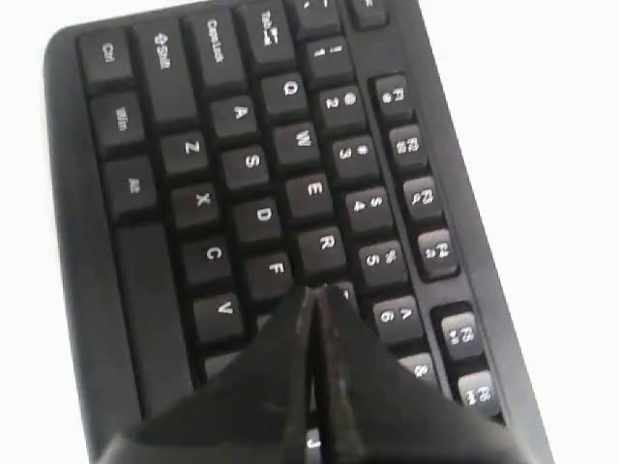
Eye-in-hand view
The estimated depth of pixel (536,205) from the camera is 0.179 m.
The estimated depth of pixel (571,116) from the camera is 0.186 m.
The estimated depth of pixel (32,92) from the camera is 0.177 m.
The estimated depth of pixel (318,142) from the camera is 0.165 m.
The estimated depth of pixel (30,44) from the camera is 0.180 m.
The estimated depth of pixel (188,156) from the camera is 0.160 m.
